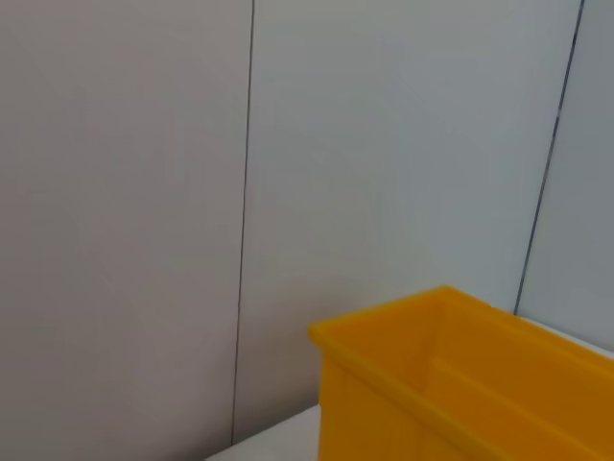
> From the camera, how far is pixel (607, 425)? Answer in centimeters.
It's about 36.1 cm away.
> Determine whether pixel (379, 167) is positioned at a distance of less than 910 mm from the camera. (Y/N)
Y
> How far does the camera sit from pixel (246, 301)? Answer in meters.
Roughly 0.436 m.
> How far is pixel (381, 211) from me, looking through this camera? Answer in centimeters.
I'd estimate 49.8 cm.
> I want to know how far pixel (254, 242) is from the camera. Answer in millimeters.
Somewhere near 423 mm.
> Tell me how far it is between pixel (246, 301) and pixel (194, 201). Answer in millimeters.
Just about 95 mm.
